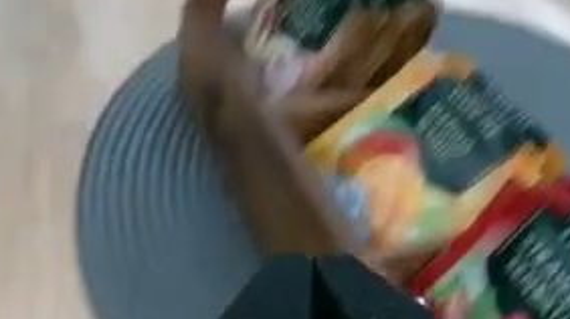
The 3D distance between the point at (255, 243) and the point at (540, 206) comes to 0.11 meters.
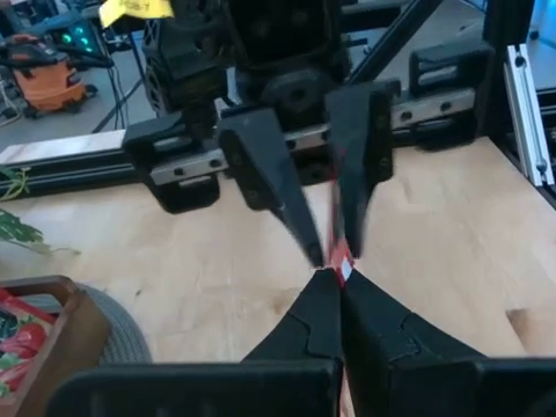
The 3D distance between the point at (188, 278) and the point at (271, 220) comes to 0.10 meters.
